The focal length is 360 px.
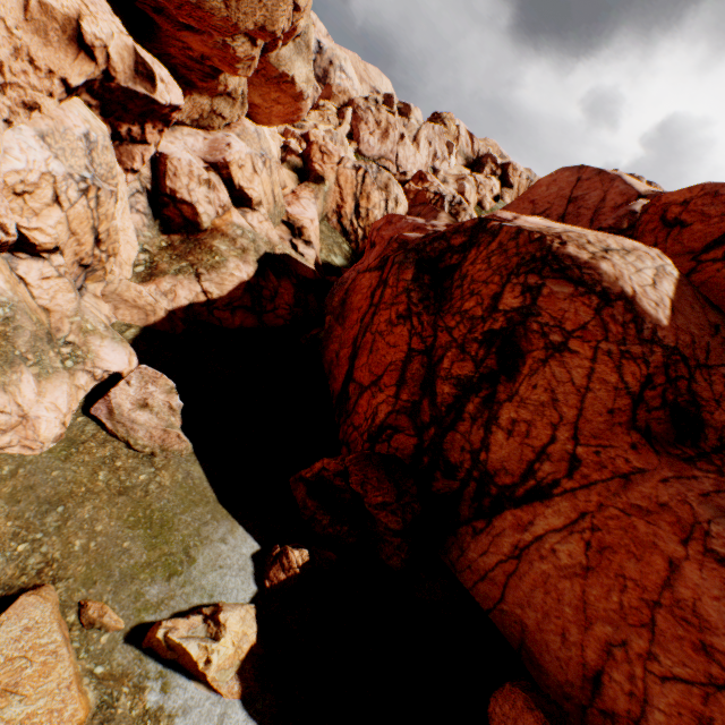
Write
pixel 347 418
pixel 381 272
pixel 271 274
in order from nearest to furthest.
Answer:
pixel 347 418 < pixel 381 272 < pixel 271 274

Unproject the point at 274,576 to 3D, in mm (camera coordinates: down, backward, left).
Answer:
(6102, -10359, 2509)

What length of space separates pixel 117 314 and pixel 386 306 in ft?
38.8

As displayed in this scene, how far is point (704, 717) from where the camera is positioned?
27.6ft

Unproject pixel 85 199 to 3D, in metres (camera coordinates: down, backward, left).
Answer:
(-5.35, -11.92, 9.11)

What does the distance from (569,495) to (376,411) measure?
23.1 ft

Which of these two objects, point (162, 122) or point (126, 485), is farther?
point (162, 122)

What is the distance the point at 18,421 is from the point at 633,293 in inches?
730

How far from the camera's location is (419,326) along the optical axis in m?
14.1

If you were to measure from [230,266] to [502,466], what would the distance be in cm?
1669

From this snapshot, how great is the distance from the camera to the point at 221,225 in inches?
829

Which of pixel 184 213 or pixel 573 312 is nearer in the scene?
pixel 573 312

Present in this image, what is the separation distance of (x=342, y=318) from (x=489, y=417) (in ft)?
33.2

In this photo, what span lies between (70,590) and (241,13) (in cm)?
1969

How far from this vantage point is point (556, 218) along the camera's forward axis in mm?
35406

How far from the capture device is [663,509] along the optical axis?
33.0 feet

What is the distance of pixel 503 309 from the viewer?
12.4 m

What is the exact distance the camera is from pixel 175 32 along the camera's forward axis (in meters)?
15.3

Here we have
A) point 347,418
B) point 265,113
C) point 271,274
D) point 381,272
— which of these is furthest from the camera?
point 265,113

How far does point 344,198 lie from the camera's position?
117ft

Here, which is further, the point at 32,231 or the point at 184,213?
the point at 184,213

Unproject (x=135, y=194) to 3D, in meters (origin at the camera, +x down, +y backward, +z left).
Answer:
(-8.80, -18.97, 11.89)

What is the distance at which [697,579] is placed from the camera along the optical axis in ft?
30.2
